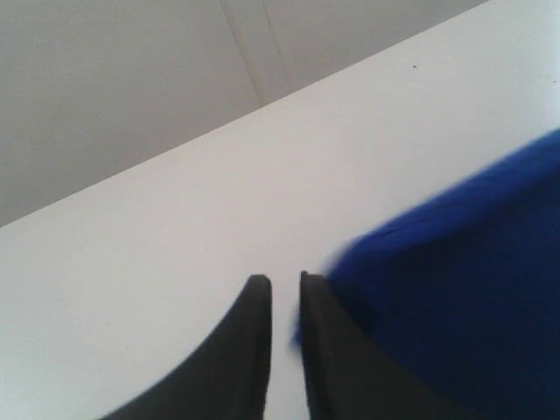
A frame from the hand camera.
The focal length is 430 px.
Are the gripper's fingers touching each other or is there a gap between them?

There is a narrow gap between the fingers, so the gripper is slightly open.

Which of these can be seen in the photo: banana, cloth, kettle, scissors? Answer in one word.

Cloth

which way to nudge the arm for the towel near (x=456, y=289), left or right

right

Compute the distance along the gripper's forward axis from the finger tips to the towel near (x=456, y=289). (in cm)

6.3 centimeters

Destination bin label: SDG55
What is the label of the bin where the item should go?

The item should go in the bin labelled SDG55.

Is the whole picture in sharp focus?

No, the gripper and the blue item look blurry.

